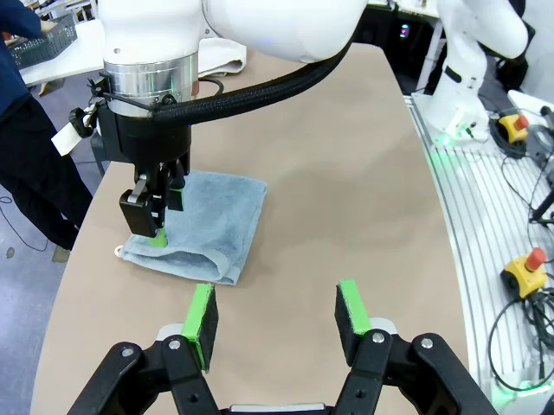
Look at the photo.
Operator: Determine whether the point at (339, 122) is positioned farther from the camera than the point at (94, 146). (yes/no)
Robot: no
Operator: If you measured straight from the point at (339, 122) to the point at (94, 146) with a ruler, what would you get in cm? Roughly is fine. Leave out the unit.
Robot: 119
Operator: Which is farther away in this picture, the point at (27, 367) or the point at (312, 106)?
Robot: point at (27, 367)
